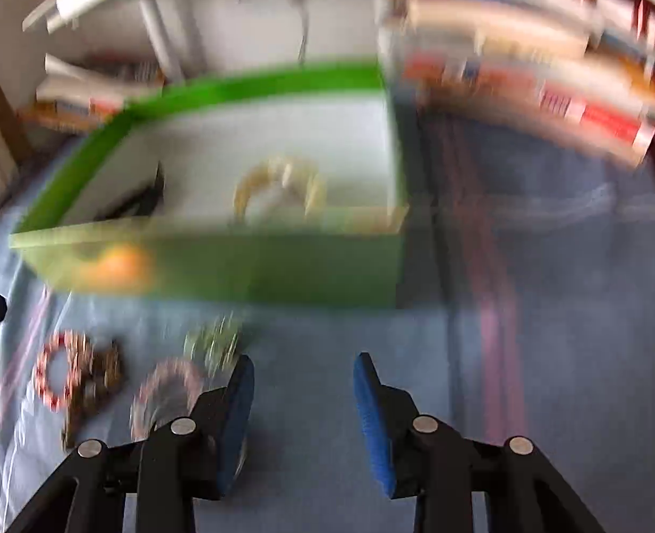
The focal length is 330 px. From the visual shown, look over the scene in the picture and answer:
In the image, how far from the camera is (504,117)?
0.903 feet

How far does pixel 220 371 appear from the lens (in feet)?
0.552

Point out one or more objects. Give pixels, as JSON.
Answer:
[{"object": "pale pink bracelet", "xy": [166, 393]}]

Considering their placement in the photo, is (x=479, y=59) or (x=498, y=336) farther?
(x=479, y=59)

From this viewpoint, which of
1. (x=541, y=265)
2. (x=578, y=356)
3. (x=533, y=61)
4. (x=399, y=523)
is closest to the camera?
(x=399, y=523)

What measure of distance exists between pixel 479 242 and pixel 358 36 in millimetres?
423

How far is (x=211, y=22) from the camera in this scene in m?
0.419

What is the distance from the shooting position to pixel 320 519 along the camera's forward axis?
0.383 ft

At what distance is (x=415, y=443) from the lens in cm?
7.2

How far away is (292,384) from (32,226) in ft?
0.783

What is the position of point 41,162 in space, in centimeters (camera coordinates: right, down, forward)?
(-53.1, -20.6, 41.9)

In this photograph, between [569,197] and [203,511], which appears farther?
[569,197]

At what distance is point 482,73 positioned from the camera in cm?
23.5

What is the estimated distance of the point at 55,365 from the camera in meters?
0.176

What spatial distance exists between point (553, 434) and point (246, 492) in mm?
159

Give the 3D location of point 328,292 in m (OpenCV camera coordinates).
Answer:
(0.001, 0.013, 0.165)

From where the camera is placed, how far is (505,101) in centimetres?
27.0

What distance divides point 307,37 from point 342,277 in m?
0.479
